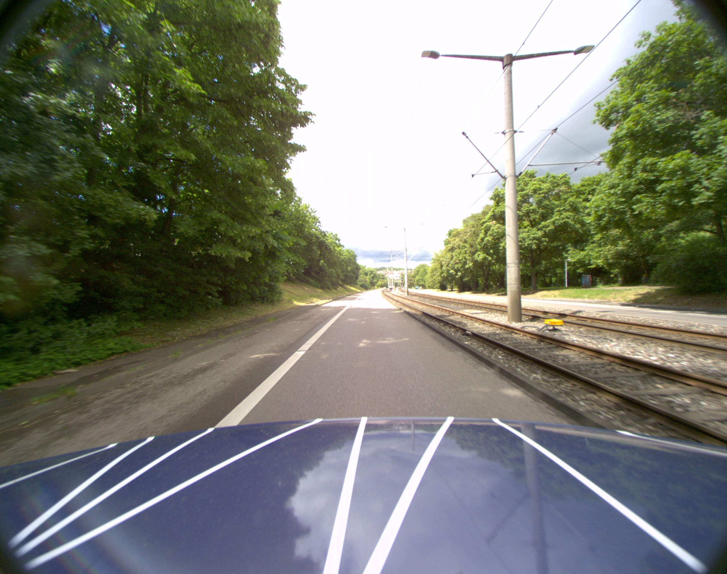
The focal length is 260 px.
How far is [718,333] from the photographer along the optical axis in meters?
6.59

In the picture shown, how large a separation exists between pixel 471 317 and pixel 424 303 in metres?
10.7

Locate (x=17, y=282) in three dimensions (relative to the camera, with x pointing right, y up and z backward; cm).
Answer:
(-587, 13, -431)

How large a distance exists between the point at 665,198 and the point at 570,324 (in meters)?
6.59

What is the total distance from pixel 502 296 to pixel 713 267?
51.5ft

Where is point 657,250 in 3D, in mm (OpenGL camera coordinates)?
(28209, 3847, -24664)

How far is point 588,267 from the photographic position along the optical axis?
37.2m

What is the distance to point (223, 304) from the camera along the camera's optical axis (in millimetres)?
14240

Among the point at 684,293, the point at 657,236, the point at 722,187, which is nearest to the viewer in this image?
the point at 722,187

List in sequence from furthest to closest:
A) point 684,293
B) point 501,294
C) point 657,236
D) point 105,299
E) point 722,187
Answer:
point 501,294, point 657,236, point 684,293, point 722,187, point 105,299

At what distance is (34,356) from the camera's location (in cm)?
476

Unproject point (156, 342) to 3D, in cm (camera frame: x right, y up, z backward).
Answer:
(-624, -157, -764)

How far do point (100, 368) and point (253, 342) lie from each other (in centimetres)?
353

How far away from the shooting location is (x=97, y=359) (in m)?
5.55

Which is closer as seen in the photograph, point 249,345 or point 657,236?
point 249,345

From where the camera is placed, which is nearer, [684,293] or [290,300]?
[684,293]

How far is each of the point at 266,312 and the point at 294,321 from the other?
151 inches

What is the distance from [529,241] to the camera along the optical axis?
80.7ft

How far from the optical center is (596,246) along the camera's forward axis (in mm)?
35178

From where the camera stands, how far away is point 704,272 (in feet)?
43.4

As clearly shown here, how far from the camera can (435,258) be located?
61712 mm

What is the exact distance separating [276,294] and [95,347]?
53.4ft

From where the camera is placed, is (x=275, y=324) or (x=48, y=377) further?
(x=275, y=324)
